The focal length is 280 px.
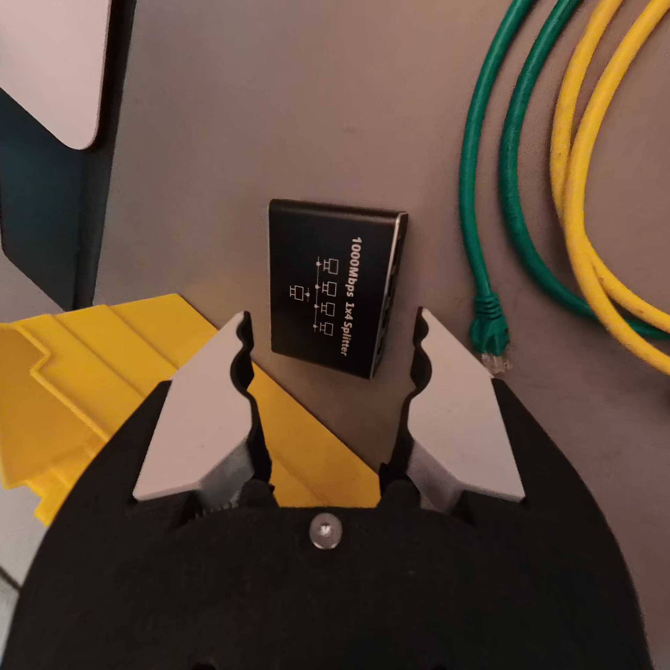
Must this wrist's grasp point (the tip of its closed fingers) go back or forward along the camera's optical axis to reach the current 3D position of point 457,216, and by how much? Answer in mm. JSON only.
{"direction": "back", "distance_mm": 23}

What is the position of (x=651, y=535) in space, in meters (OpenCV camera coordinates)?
(0.174, 0.110, 0.155)

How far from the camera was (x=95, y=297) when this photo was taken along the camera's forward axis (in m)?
0.257

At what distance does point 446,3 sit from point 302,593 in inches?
7.07

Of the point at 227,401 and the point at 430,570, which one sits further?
the point at 227,401

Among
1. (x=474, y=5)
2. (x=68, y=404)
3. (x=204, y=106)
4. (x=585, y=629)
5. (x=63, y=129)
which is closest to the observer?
(x=585, y=629)

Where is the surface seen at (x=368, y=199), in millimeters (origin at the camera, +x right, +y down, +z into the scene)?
(17, -68, 141)

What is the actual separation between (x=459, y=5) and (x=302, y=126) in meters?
0.073

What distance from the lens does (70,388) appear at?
12.7 centimetres

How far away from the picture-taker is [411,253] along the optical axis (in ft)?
0.470

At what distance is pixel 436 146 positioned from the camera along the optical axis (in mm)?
122

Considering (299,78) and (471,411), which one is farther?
(299,78)

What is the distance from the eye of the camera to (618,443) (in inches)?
5.61

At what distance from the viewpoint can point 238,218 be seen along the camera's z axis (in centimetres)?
17.2

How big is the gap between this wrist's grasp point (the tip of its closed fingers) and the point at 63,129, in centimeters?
22.3

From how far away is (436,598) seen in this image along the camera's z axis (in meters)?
0.043

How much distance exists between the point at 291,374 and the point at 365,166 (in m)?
0.140

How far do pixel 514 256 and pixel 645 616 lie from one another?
0.246m

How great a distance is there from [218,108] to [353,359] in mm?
152

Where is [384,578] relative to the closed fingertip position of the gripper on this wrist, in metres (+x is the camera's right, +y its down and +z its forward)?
(0.008, 0.053, -0.108)

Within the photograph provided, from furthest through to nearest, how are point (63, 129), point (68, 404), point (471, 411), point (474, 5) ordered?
point (63, 129) > point (68, 404) > point (474, 5) > point (471, 411)

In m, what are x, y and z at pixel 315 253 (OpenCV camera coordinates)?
(-0.009, -0.038, 0.132)

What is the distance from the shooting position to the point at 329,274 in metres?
0.134

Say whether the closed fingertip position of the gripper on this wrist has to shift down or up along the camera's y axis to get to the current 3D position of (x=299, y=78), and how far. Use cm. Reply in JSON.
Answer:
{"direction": "up", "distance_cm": 10.5}

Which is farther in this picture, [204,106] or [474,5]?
[204,106]

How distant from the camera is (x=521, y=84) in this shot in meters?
0.102

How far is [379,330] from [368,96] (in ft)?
0.343
